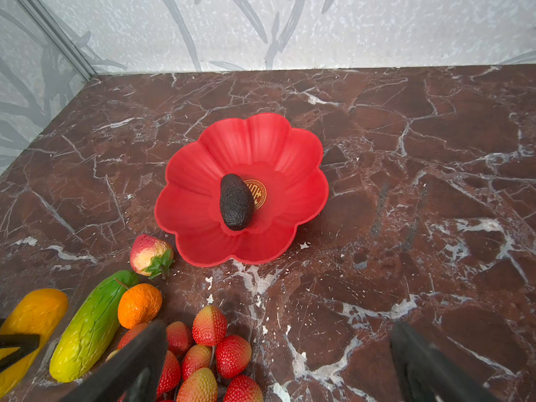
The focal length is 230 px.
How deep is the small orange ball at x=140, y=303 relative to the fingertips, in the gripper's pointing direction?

Around 12.9 centimetres.

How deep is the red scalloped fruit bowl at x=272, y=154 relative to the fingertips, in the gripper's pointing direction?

Around 32.3 centimetres.

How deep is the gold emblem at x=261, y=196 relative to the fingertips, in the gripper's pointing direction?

Around 26.9 centimetres.

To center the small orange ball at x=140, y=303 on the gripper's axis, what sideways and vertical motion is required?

15.8 centimetres left, then 13.4 centimetres down.

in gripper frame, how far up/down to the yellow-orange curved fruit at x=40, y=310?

13.4 centimetres down.

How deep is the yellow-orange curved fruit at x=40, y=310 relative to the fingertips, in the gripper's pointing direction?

Around 12.1 centimetres.

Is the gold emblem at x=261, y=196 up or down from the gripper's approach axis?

Down.

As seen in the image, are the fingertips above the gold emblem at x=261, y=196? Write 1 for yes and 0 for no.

0.

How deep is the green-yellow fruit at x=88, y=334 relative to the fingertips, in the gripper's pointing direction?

Around 11.1 centimetres.

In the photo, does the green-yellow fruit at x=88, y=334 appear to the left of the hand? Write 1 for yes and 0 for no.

1

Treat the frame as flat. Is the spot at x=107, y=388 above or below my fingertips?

Below.

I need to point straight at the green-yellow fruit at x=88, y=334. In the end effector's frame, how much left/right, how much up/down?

21.6 centimetres left, then 16.0 centimetres down.

